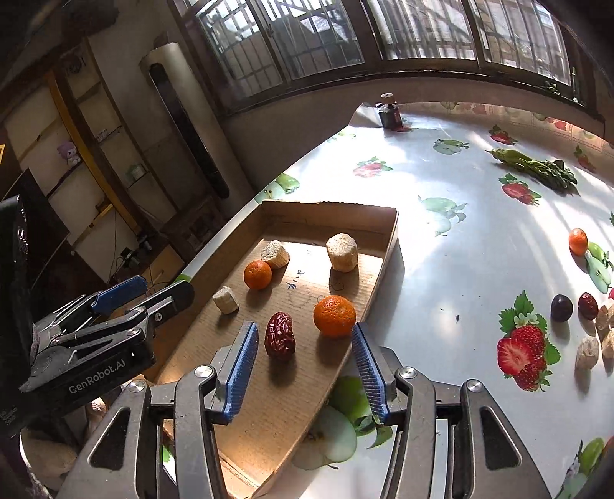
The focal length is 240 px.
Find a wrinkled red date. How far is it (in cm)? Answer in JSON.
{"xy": [280, 344], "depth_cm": 18.7}
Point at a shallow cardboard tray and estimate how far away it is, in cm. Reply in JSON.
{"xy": [284, 397], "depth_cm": 17.6}
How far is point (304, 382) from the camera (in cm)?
18.1
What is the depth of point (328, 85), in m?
1.08
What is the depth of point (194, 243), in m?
1.52
